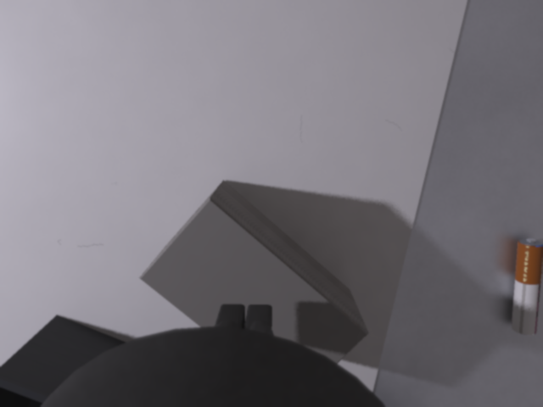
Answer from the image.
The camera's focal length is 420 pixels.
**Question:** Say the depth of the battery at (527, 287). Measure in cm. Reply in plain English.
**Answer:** The range from the camera to the battery at (527, 287) is 19.5 cm.

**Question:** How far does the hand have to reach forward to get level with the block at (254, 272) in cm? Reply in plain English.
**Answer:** The approach-axis offset between the TCP and the block at (254, 272) is 1.4 cm.

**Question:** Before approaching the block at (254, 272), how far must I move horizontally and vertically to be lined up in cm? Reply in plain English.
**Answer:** In the wrist camera view, aligning the jaws with the block at (254, 272) takes a move of 0.2 cm to the right and 1.5 cm up.

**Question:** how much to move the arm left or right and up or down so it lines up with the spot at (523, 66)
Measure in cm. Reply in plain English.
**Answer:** Pointing the fingers straight at the spot at (523, 66) calls for a shift of 11.7 cm to the right and 9.4 cm up.

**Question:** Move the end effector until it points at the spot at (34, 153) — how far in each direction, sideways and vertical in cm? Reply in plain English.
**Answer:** Getting the TCP in line with the spot at (34, 153) takes 9.9 cm to the left and 5.6 cm up.

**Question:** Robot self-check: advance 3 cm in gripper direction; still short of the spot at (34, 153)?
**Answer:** yes

